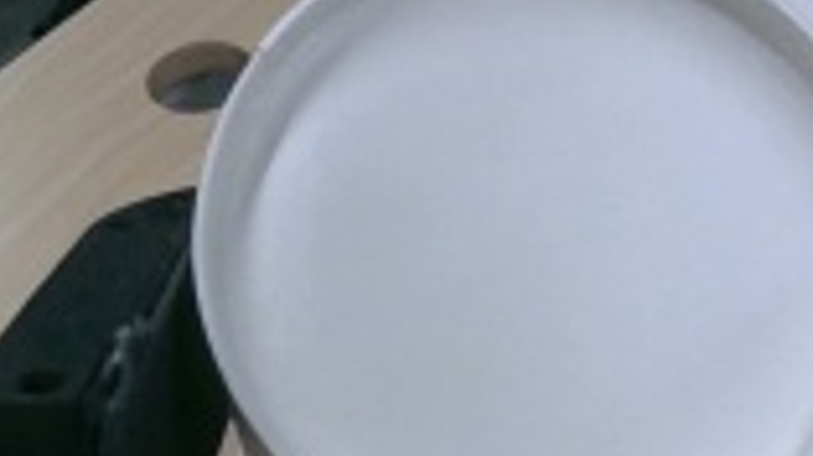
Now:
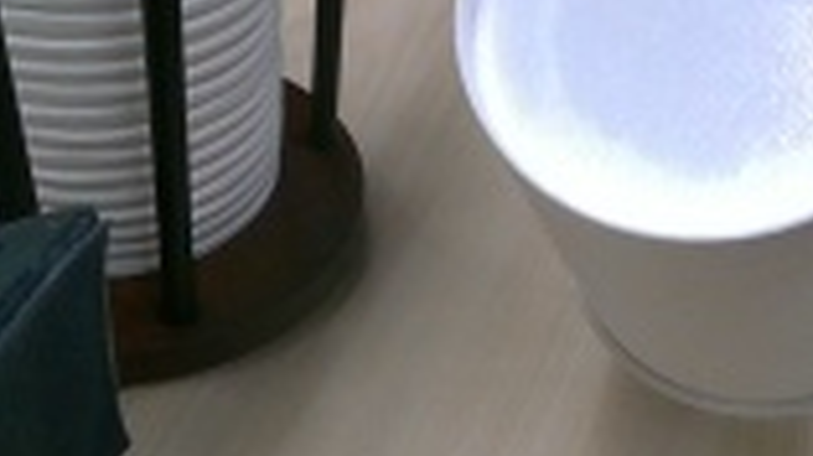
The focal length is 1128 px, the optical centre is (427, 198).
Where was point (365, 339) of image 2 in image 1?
out of view
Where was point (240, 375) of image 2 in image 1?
out of view
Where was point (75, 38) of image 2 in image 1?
out of view
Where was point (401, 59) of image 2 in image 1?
out of view
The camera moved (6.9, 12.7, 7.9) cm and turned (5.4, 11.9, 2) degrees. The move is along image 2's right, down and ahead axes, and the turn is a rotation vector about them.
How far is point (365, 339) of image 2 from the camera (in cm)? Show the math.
Same point in image 1: out of view, so can't triangulate
Estimated depth ≈ 24.6 cm
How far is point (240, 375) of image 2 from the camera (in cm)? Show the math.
Same point in image 1: out of view, so can't triangulate
Estimated depth ≈ 23.5 cm
